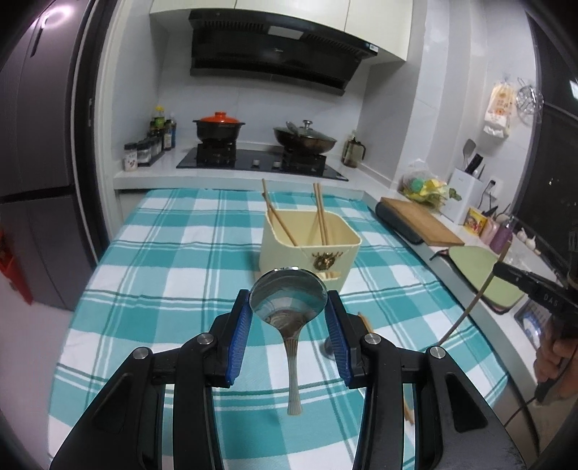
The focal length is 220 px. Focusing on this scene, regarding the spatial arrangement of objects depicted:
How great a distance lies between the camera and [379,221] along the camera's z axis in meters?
0.81

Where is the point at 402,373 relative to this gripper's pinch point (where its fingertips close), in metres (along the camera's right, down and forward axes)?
(0.037, 0.008, -0.076)

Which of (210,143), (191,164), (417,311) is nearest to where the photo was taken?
(417,311)

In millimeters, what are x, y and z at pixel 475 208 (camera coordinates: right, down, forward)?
(897, -146, 776)

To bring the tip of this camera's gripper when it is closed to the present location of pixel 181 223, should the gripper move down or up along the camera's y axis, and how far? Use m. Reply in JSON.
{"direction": "up", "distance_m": 0.078}

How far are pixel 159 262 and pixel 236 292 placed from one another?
0.603ft

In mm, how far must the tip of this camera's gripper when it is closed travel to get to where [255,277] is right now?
318

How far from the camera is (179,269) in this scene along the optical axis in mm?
411

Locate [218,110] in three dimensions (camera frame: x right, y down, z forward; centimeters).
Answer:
(-39.1, -73.4, 107.6)

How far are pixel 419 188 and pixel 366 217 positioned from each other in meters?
0.35

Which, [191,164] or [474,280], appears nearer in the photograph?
[474,280]

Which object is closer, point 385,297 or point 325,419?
point 325,419

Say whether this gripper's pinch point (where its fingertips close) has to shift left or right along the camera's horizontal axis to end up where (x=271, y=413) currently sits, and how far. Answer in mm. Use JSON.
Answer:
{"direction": "left", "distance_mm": 20}

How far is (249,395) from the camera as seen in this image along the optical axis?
0.24 m

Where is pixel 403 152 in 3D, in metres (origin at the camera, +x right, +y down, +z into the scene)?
(0.572, -0.429, 0.931)

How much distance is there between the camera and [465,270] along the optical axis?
0.45 meters

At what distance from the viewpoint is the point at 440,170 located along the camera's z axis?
0.89 meters

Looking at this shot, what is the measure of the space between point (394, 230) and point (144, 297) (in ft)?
2.60

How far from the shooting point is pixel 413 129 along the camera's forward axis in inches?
34.33

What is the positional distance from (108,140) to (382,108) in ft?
4.37

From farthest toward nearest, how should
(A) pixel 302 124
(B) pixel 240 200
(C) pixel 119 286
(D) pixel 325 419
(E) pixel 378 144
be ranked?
(A) pixel 302 124
(E) pixel 378 144
(B) pixel 240 200
(C) pixel 119 286
(D) pixel 325 419

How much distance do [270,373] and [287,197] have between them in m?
0.64

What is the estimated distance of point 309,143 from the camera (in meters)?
0.94

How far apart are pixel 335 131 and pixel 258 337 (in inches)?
52.71

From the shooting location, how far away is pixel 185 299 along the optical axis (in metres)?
0.35

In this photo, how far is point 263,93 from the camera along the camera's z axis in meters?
1.08
